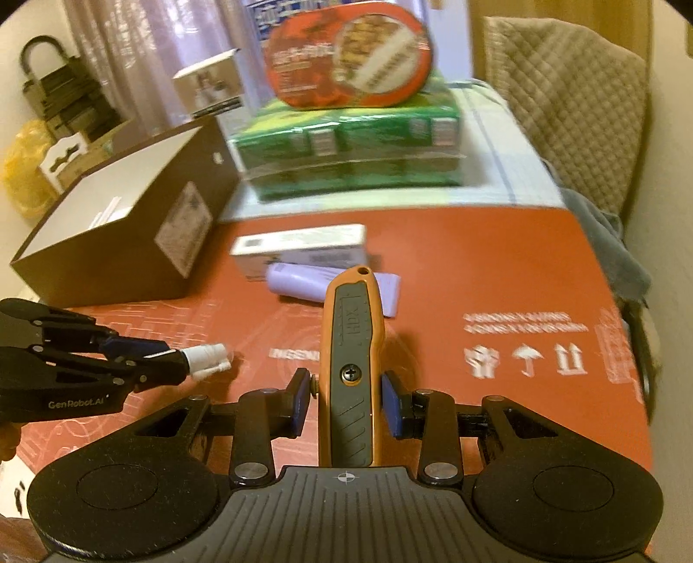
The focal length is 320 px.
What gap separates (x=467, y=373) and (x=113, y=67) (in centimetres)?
222.9

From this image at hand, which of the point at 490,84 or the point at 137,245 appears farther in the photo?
the point at 490,84

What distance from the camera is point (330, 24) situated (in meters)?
0.266

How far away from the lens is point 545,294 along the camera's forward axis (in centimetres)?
24.3

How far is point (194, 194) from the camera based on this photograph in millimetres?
348

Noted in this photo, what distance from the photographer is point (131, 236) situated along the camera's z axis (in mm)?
254

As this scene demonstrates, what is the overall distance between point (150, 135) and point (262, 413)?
2.144 meters

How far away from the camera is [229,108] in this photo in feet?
1.792

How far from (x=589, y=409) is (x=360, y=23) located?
0.417 metres

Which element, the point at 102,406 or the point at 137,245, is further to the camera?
the point at 137,245

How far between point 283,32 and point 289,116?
11.6cm

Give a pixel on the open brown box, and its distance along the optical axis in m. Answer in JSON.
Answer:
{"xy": [130, 225], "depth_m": 0.246}

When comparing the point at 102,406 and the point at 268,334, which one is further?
the point at 268,334

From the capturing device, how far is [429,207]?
34.1cm

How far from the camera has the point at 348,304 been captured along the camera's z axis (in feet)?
0.526

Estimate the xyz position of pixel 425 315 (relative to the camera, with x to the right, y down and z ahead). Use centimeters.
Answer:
(6.4, 1.3, 25.6)

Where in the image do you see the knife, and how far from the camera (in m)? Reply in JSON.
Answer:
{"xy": [352, 368], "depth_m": 0.139}

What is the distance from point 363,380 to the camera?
0.445 ft

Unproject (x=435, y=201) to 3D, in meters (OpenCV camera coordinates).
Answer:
(0.101, -0.110, 0.343)
